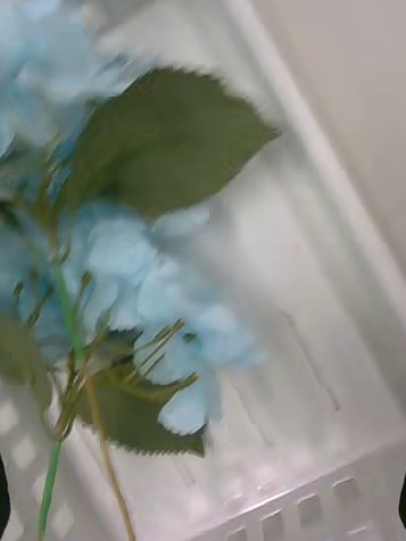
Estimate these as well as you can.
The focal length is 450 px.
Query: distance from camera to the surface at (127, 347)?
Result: 8.7 inches.
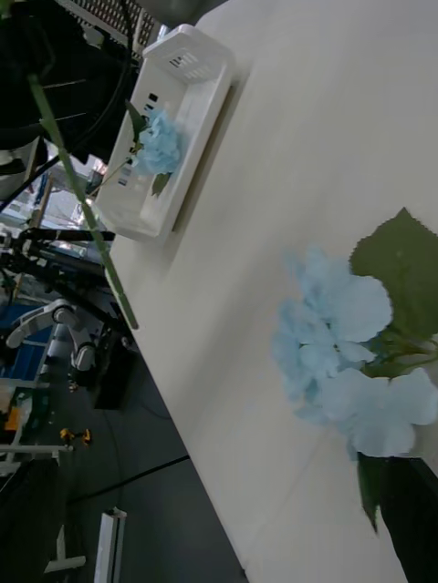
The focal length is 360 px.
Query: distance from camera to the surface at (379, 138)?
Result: 13.9 inches.
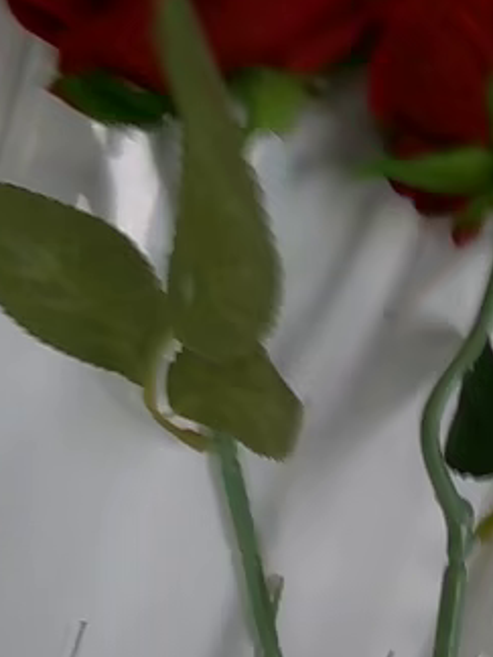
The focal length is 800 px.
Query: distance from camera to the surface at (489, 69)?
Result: 6.1 inches.
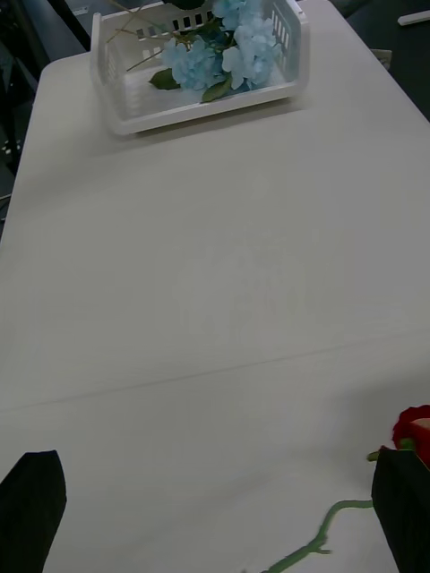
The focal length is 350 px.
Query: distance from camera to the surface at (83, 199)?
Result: 23.5 inches.
